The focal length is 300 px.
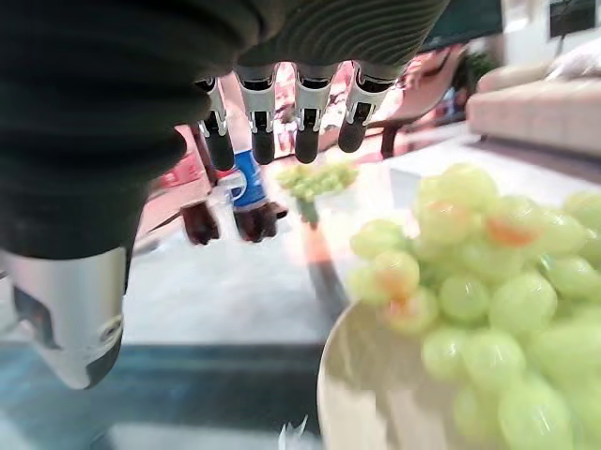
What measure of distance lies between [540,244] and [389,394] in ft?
0.321

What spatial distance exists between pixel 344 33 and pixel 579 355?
0.144 m

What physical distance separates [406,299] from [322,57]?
0.365 ft

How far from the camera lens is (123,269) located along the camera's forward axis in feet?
0.320

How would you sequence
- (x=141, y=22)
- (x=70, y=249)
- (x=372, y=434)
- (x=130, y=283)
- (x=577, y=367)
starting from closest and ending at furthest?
1. (x=141, y=22)
2. (x=70, y=249)
3. (x=577, y=367)
4. (x=372, y=434)
5. (x=130, y=283)

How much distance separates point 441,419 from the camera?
134 millimetres

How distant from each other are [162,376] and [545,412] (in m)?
0.250

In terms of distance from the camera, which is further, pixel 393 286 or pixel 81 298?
pixel 393 286

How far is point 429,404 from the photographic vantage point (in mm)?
140

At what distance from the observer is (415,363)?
0.151m

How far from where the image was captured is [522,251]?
0.421 feet

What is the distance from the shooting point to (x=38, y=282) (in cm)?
7.9

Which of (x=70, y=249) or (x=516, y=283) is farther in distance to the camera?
(x=516, y=283)

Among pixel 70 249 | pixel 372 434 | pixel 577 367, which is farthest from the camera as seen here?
pixel 372 434

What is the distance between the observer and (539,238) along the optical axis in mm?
128

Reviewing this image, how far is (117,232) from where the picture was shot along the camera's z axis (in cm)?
7.3

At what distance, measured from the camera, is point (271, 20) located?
0.065 m

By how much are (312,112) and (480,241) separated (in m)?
0.120

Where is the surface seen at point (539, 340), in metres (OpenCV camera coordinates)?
(0.097, 0.038, 0.115)

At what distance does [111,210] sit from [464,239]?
0.148 meters

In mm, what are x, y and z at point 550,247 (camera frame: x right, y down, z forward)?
(113, 3, 129)

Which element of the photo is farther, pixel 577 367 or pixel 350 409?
pixel 350 409

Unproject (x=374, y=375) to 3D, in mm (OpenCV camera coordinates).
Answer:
(45, 70, 156)
